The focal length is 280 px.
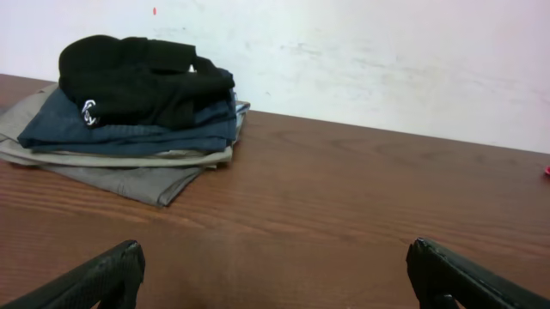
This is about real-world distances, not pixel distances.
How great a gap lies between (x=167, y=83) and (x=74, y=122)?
117 millimetres

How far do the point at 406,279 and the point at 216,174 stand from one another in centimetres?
26.8

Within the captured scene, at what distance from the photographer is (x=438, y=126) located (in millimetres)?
643

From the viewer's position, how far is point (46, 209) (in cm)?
29.5

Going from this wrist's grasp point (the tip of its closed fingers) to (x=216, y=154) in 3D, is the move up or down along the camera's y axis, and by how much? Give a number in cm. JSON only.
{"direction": "up", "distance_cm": 3.4}

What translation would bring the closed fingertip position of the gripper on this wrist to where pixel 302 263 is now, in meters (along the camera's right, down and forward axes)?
(0.028, 0.081, 0.198)

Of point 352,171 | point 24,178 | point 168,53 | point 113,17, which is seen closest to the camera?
point 24,178

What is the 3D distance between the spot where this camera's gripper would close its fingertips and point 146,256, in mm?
224

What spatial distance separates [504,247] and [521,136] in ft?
1.45

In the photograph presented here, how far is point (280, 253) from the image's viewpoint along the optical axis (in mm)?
300

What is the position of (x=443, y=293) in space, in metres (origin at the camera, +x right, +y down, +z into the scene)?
(0.049, 0.040, 0.081)

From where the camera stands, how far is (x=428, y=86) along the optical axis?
0.59 m

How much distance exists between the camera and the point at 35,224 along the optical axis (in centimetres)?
27.7

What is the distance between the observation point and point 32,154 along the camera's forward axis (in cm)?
31.8

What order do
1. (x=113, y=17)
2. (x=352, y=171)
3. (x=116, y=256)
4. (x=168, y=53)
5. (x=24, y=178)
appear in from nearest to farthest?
(x=116, y=256) → (x=24, y=178) → (x=168, y=53) → (x=352, y=171) → (x=113, y=17)

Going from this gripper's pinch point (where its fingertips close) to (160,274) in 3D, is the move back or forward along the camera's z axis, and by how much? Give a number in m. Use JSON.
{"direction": "forward", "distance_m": 0.161}

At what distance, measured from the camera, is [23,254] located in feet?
0.81

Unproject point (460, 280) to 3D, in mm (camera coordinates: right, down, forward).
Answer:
(47, 32, 71)

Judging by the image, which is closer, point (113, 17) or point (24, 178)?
point (24, 178)

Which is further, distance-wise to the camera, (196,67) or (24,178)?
(196,67)

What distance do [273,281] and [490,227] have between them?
0.34 m

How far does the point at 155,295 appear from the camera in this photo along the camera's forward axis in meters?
0.24

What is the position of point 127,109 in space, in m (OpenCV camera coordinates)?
(-0.180, -0.055, 0.334)

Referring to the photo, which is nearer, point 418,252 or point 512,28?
point 418,252

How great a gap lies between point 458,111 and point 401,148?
0.585 feet

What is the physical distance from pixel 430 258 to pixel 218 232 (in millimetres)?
258

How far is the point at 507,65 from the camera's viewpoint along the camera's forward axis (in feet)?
1.88
